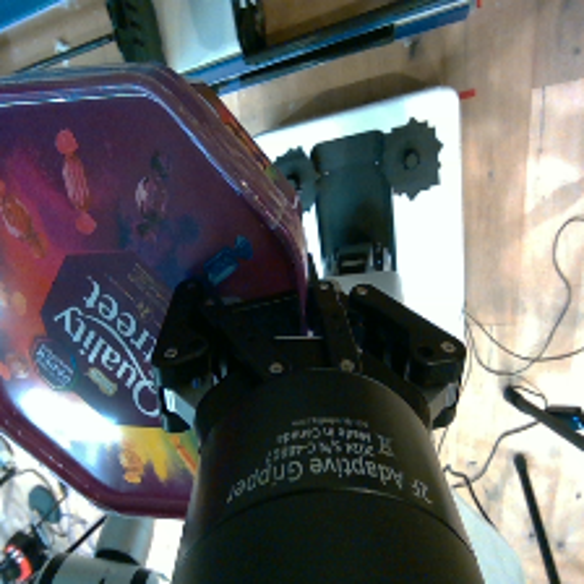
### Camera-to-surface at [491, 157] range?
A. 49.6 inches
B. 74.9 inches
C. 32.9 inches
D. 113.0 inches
C

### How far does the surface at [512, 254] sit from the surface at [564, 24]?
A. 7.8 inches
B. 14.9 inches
B

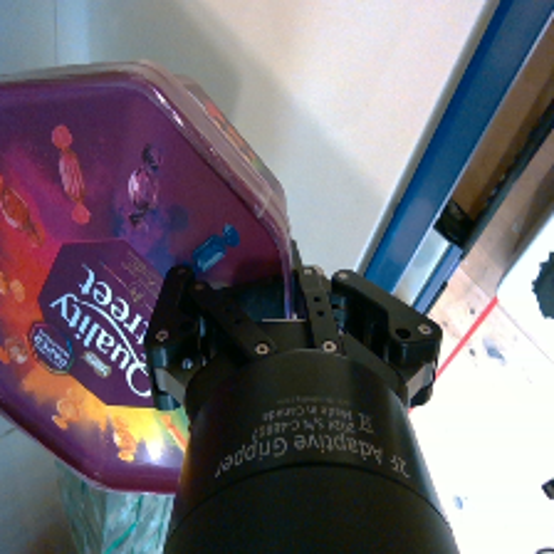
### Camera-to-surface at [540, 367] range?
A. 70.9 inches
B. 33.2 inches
B

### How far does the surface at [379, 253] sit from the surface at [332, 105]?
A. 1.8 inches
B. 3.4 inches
B

